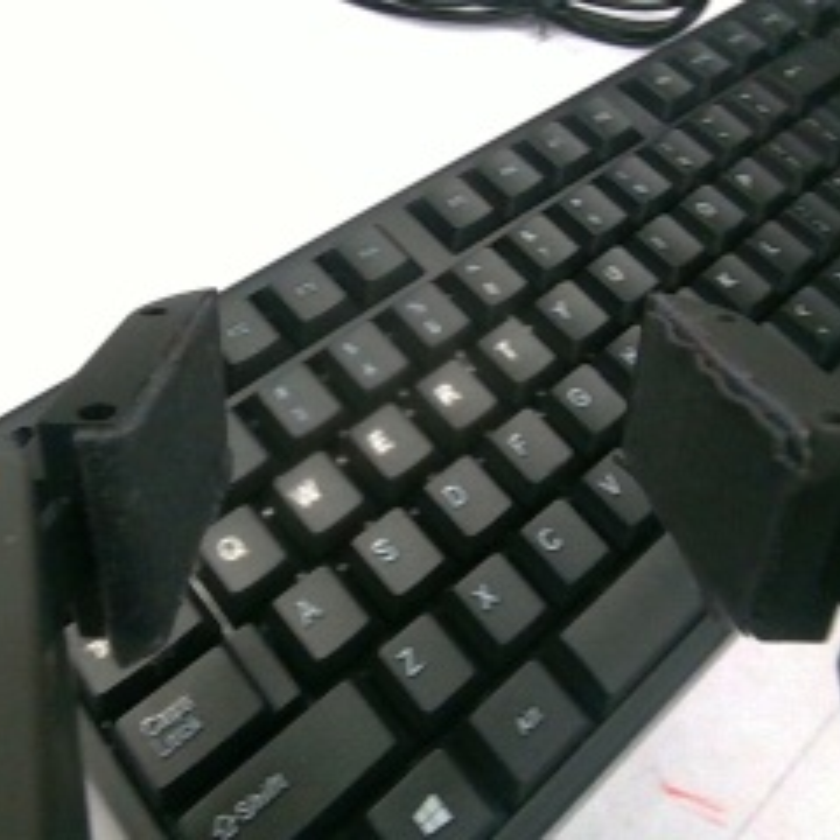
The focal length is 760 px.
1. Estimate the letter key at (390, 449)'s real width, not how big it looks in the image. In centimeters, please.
1.3 cm
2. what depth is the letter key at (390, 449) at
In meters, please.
0.157 m
